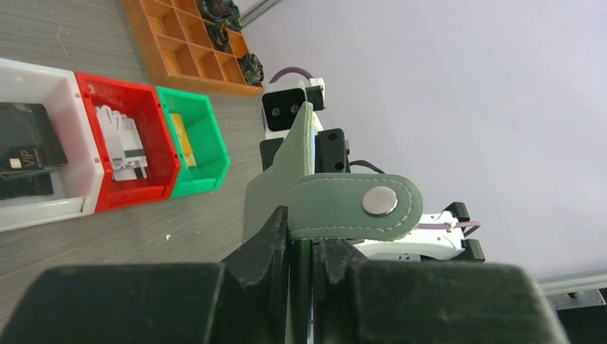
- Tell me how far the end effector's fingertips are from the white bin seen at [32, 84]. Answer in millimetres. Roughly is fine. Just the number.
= 411
